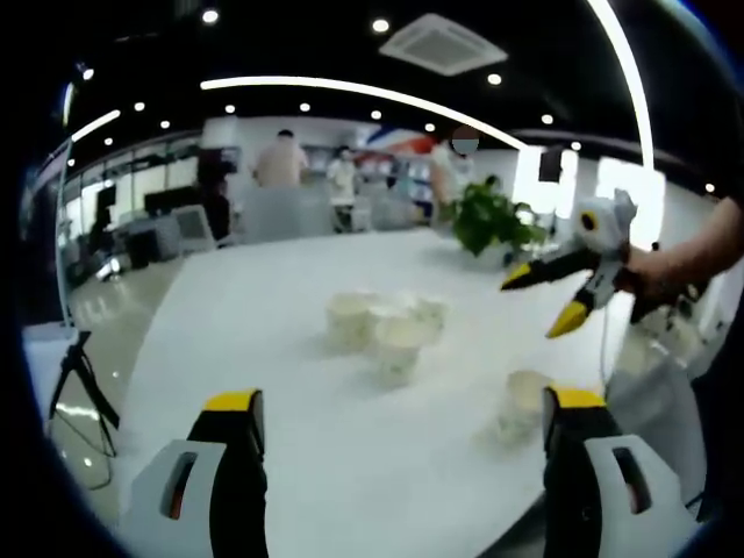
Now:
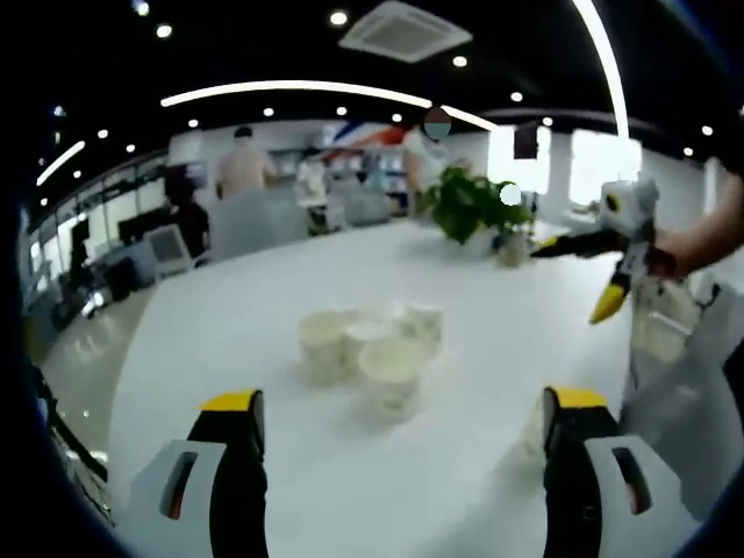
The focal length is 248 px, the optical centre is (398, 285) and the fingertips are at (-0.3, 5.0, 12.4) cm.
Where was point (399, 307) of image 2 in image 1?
[412, 298]
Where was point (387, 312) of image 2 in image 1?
[402, 301]
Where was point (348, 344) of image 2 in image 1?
[368, 318]
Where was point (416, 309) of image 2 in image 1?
[426, 301]
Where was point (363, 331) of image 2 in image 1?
[381, 310]
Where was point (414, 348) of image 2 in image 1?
[421, 329]
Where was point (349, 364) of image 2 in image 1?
[366, 334]
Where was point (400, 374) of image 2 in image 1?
[408, 342]
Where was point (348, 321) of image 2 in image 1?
[370, 302]
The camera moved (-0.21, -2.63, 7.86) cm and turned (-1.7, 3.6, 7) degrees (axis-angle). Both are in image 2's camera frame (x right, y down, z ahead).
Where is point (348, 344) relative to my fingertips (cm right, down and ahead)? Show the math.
Match in image 1: (368, 318)
Lens distortion: small
Without the rotation = (368, 318) rotated by (1.7, -3.6, -7) degrees = (356, 315)
Disparity in y = 315 − 344 = -29 px
Pixels from centre = 315 − 285 = 30 px
Depth = (focal length × move down − pixels from centre × move ahead) / disparity = (248 × (-2.63) − 30 × 7.86) / (-29) = (-652.24 − 235.8) / (-29) = -888.04 / (-29) = 30.6 cm
Right of the camera ≈ -6.4 cm
Down from the camera ≈ 7.5 cm
Offset = (right, down, depth) − fingertips = (-6.4, 7.5, 30.6) − (-0.3, 5.0, 12.4) = (-6.1, 2.5, 18.2) cm
Between the fingers? no
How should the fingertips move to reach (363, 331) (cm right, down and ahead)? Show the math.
Match in image 1: (381, 310)
Lens distortion: too large to triangulate
Depth by eye ≈ 30.0 cm
Right of the camera ≈ -4.3 cm
Down from the camera ≈ 5.7 cm
Offset = (right, down, depth) − fingertips = (-4.3, 5.7, 30.0) − (-0.3, 5.0, 12.4) = (-4.0, 0.7, 17.6) cm
Between the fingers? no
